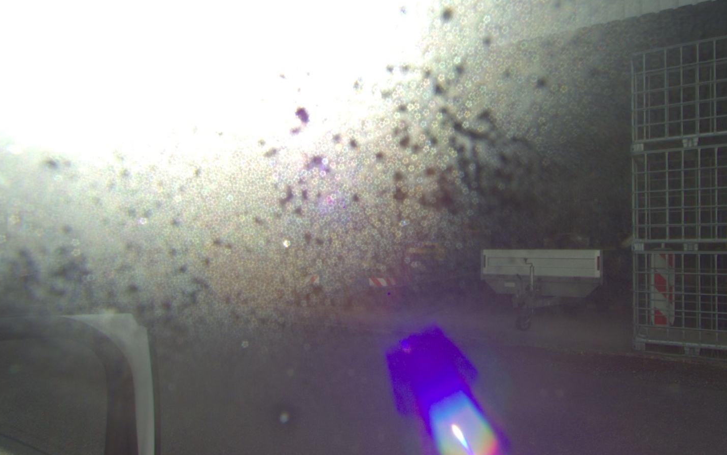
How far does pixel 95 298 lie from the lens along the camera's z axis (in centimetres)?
1181

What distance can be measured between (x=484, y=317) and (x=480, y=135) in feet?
30.8

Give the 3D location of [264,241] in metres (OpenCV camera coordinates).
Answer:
(-2.26, 0.31, 11.37)

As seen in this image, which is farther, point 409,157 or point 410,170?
point 410,170

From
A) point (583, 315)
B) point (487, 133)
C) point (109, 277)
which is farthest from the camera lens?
point (487, 133)

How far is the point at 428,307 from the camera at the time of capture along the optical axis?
393 inches

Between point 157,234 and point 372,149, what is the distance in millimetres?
10643

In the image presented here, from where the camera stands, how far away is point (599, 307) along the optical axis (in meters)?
9.02

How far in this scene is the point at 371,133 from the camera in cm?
1694

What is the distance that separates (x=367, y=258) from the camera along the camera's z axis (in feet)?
32.3

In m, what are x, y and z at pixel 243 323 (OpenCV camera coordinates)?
(-2.06, 1.58, 8.54)

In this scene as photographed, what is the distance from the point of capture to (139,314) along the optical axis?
9.66 metres

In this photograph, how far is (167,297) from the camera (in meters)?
9.63

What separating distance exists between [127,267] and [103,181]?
14.6 metres

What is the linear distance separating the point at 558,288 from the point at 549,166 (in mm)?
10888

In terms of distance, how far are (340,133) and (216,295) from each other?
811 centimetres

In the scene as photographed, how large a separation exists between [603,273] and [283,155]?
14735mm

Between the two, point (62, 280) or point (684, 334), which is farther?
point (62, 280)

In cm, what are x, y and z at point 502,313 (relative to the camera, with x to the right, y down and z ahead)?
(256, 151, 918)

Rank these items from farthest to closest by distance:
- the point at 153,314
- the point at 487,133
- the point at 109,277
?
the point at 487,133, the point at 109,277, the point at 153,314

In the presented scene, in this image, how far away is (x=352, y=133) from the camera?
56.1ft

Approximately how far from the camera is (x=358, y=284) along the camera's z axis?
29.9 ft
